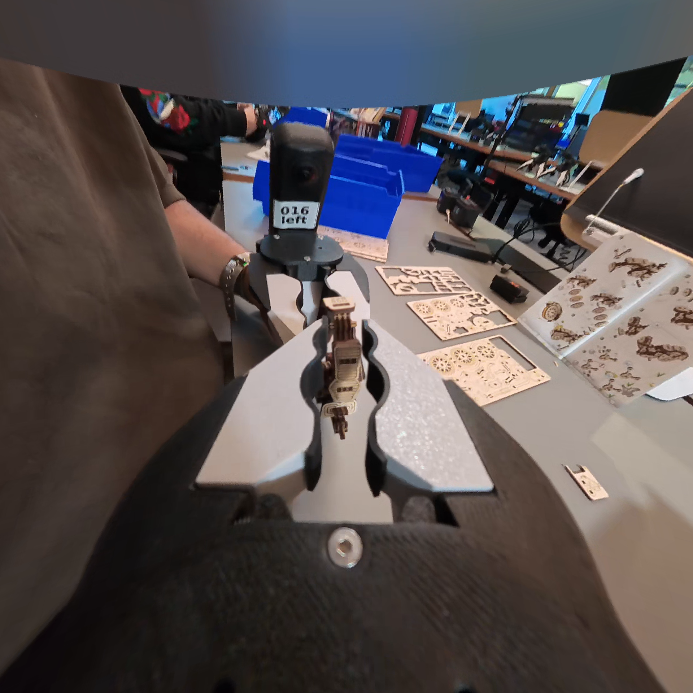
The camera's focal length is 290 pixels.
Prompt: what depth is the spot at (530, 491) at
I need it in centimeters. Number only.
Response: 6.2

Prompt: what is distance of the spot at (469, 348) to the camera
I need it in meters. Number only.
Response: 0.397

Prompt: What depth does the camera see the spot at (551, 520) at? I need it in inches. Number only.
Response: 2.3

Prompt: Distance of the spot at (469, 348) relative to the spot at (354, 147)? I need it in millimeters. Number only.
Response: 848

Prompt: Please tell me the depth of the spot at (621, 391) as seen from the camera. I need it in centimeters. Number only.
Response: 35.7

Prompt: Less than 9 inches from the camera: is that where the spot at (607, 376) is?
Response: no

